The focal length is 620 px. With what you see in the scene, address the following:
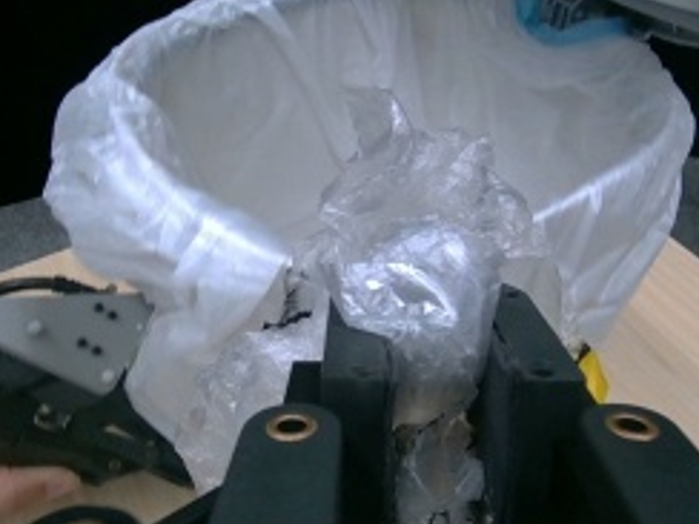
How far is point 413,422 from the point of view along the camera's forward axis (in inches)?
3.46

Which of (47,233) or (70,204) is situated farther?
(47,233)

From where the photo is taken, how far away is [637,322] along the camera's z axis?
18.45 inches

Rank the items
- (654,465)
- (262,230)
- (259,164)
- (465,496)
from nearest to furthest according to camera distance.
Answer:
(654,465), (465,496), (262,230), (259,164)

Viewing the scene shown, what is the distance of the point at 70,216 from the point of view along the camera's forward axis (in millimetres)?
222

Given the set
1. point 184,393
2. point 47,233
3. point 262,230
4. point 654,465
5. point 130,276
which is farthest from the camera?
point 47,233

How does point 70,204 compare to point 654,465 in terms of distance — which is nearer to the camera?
point 654,465

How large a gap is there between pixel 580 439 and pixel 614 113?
21.7cm

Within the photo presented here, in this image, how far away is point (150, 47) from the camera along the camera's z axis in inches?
10.29

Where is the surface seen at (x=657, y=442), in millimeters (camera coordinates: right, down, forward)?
(33, 20, 66)

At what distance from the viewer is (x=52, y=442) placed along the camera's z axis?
11.44 inches

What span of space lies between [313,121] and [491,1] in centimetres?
11.1

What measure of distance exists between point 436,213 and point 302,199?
0.282m

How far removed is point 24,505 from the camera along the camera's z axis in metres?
0.298

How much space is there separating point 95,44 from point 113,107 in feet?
3.117

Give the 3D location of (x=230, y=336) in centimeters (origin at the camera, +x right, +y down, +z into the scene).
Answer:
(-3.5, 2.2, 18.6)

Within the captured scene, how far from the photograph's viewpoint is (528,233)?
11.9 cm

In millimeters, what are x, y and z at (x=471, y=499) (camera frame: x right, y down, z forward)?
(17, 33, 85)

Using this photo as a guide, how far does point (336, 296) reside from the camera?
92 millimetres

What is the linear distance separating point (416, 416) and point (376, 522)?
0.016m

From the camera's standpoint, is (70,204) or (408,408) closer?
(408,408)

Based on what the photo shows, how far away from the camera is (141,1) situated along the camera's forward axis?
3.407ft

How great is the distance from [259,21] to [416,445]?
254 millimetres
